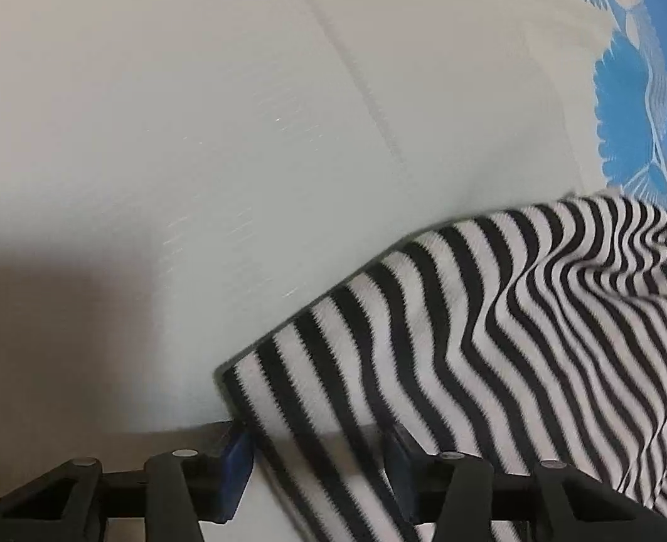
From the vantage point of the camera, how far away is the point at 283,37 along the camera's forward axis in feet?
0.57

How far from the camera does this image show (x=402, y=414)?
0.547 feet

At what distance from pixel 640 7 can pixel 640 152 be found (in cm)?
24.0

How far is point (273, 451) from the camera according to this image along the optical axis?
151 mm

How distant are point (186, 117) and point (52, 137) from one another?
48 mm

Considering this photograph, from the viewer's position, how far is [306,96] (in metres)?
0.18

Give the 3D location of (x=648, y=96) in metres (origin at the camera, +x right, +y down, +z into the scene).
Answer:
(0.322, -0.189, 0.379)

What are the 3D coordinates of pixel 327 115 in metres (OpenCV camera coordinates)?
(-0.002, -0.064, 0.183)

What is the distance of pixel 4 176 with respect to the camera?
122 millimetres

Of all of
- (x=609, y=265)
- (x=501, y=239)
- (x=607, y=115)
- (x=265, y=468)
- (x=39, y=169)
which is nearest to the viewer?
(x=39, y=169)

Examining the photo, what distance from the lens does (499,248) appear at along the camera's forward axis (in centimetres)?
17.8

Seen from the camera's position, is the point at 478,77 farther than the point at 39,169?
Yes

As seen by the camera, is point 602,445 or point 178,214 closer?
point 178,214

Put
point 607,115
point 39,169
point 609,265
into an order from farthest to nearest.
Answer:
point 607,115
point 609,265
point 39,169

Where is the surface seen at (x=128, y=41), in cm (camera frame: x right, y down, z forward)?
(-7.2, -8.4, 14.2)

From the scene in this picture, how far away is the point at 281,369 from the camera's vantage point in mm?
156

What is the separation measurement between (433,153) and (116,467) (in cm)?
18.8

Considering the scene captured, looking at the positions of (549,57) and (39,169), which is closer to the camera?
(39,169)

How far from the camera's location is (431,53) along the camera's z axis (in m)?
0.22

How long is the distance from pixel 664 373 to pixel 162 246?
0.27 m

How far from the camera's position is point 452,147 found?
22.0 centimetres

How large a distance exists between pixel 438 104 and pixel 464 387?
0.13 meters

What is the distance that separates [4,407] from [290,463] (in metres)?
0.10
